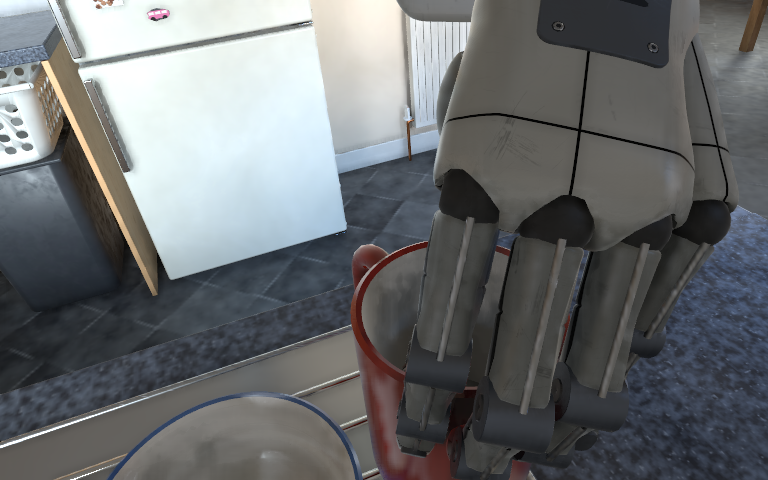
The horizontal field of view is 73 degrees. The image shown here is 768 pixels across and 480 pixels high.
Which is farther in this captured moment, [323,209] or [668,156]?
[323,209]

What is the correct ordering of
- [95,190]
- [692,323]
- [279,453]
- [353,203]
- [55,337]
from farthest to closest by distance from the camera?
[353,203] → [95,190] → [55,337] → [692,323] → [279,453]

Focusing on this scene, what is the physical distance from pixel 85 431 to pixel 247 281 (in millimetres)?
1596

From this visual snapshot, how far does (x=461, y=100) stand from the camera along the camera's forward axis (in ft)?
0.429

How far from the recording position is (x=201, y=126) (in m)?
1.653

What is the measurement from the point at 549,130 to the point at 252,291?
1.864m

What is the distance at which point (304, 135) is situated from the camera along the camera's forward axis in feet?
5.885

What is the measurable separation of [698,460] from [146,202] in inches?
68.18

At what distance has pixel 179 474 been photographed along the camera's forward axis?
1.026 feet

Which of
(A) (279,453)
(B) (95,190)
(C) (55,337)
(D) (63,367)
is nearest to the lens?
(A) (279,453)

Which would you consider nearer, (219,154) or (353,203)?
(219,154)

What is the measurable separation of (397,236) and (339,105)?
0.720 metres

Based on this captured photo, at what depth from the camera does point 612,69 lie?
12.7 centimetres

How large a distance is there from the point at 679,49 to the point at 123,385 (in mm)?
431

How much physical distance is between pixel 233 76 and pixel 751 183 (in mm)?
2104

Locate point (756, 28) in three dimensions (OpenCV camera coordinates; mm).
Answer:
(2382, -1353, 3307)

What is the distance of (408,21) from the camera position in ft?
7.270

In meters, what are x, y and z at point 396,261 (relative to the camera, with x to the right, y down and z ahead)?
(0.005, 0.009, 0.211)

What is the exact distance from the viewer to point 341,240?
2104 millimetres

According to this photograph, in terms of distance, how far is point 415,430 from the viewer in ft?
0.490

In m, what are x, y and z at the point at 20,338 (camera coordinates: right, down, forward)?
(-1.269, 0.344, 1.806)

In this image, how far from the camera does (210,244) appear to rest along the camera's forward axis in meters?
1.890

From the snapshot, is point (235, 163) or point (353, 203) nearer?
point (235, 163)
